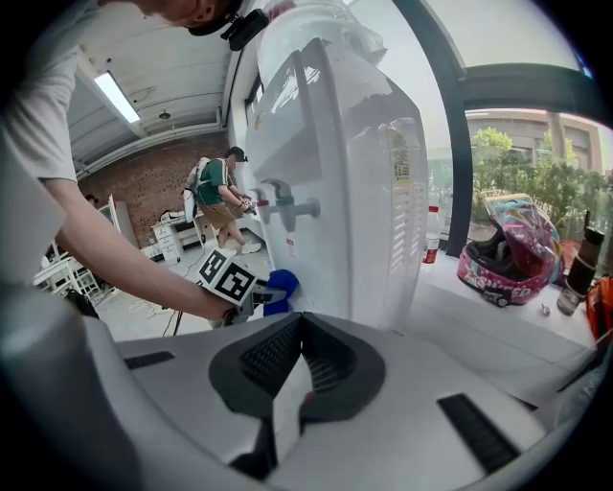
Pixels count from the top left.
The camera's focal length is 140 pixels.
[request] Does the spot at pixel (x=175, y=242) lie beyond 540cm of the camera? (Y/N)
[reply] N
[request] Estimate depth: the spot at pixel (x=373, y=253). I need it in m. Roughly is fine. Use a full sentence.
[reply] Measured from the camera, the spot at pixel (x=373, y=253) is 0.15m away.
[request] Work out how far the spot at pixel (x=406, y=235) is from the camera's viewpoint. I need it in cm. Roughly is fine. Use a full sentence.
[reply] The z-distance from the camera to the spot at pixel (x=406, y=235) is 20cm.
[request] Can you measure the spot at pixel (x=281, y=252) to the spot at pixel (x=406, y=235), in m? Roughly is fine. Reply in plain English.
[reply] Straight-line distance, the spot at pixel (x=281, y=252) to the spot at pixel (x=406, y=235): 0.28m.
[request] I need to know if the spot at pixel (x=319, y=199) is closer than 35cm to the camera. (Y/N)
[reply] Y
